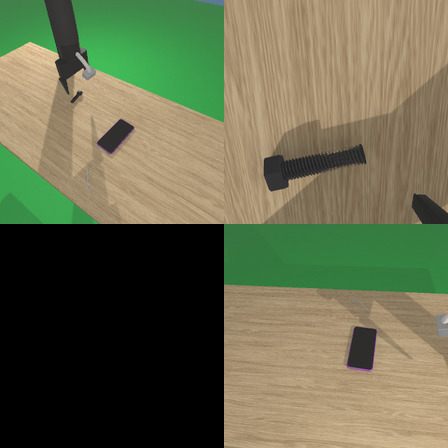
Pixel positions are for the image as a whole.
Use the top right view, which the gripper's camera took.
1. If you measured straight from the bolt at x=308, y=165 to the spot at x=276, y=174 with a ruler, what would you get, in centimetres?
2.4 cm
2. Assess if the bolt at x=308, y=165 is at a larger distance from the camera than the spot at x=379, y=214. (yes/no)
no
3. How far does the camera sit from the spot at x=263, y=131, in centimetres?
19.0 cm
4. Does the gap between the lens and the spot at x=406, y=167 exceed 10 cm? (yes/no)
yes
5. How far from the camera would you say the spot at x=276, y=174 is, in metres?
0.175 m
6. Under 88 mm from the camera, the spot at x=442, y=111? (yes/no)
no
